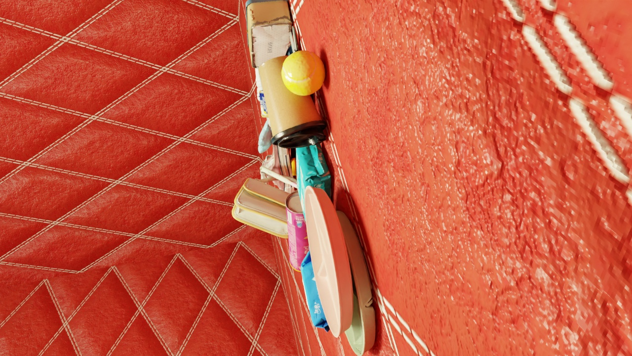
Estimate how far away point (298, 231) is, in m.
0.987
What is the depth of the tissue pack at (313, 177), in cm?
80.3
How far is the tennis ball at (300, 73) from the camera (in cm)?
67.0
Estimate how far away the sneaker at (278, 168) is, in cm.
125.8
